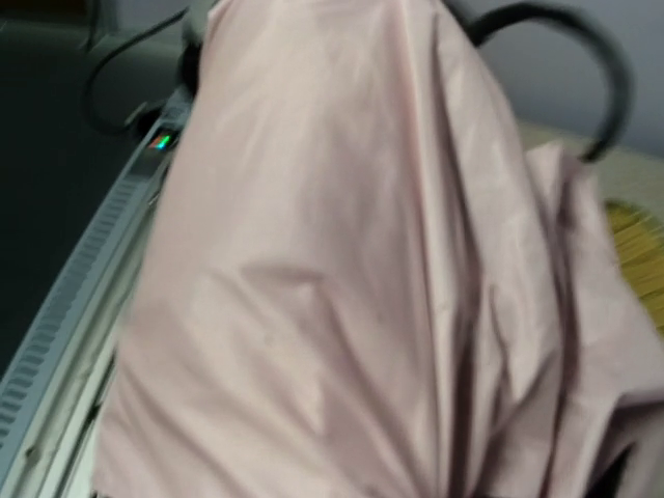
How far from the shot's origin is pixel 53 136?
57.0cm

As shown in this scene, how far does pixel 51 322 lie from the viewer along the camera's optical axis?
421 millimetres

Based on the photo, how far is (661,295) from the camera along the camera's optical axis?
52.2 cm

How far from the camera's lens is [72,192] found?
1.703ft

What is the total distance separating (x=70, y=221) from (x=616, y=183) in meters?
0.662

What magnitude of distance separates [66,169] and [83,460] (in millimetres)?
322

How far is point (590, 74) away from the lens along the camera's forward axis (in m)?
0.691

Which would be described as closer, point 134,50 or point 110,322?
point 110,322

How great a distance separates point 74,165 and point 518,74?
1.961 ft

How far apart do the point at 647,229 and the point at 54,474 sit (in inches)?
25.69

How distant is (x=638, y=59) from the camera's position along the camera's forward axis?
65.7 centimetres

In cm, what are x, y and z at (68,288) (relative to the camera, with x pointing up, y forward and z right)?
(-3.5, 44.5, -23.1)

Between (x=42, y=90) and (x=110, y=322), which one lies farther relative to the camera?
(x=42, y=90)

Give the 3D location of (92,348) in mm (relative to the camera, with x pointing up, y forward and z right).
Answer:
(-81, 412, -193)

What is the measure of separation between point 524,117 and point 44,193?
66.3cm

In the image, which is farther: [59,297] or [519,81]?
[519,81]

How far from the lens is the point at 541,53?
0.682m

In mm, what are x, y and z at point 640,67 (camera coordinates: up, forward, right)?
(259, 666, 448)

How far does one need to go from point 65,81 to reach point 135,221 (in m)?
0.284

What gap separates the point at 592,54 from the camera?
26.28 inches

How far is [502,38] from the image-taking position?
0.677 m
